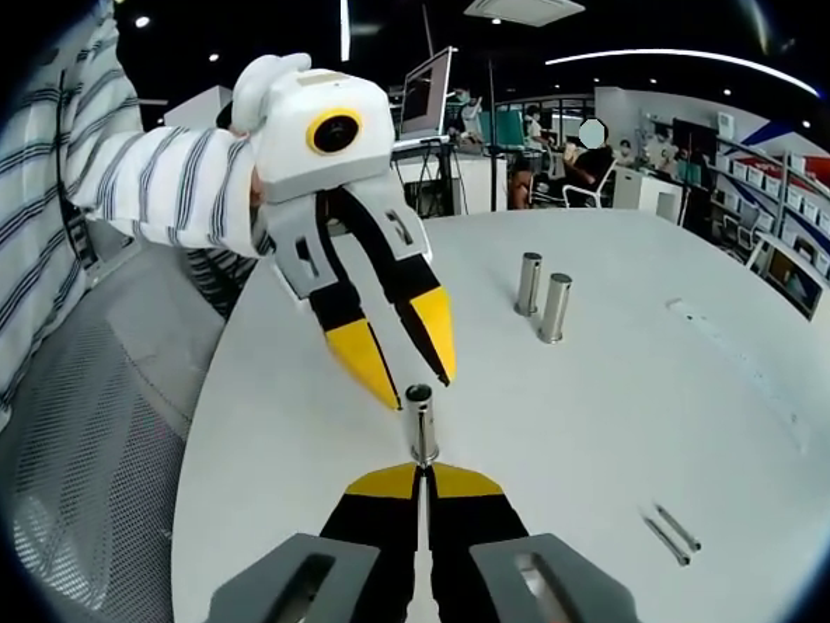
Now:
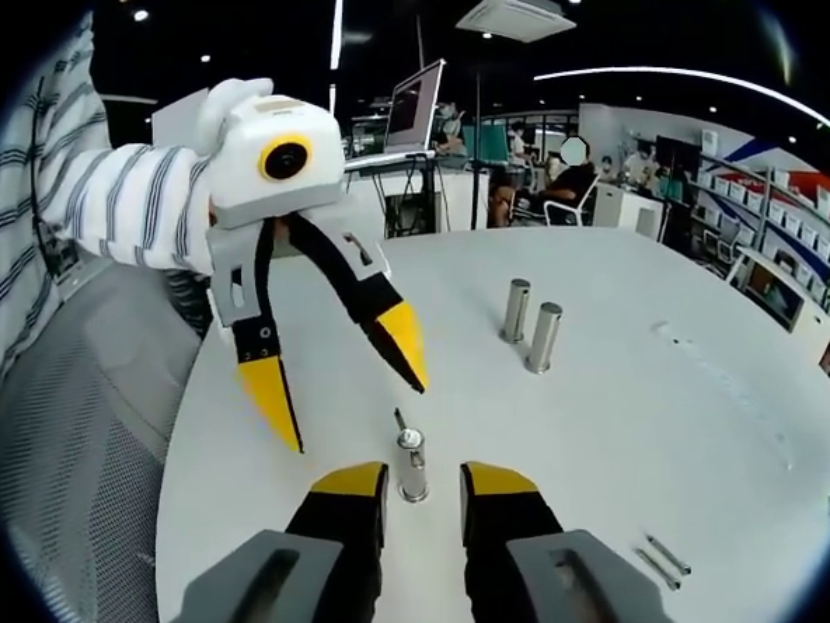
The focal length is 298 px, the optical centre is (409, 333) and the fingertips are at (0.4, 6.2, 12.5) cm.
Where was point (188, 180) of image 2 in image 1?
[226, 159]
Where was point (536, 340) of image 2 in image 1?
[547, 311]
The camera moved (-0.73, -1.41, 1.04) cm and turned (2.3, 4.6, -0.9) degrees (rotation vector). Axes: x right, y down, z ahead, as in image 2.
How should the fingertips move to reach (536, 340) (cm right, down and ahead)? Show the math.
Match in image 1: (547, 311)
Lens distortion: too large to triangulate
Depth ≈ 24.9 cm
Right of the camera ≈ 11.3 cm
Down from the camera ≈ 0.6 cm
Offset = (right, down, depth) - fingertips = (11.3, 0.6, 24.9) - (0.4, 6.2, 12.5) = (10.9, -5.6, 12.4) cm
Would closing now pinch that exact spot? no
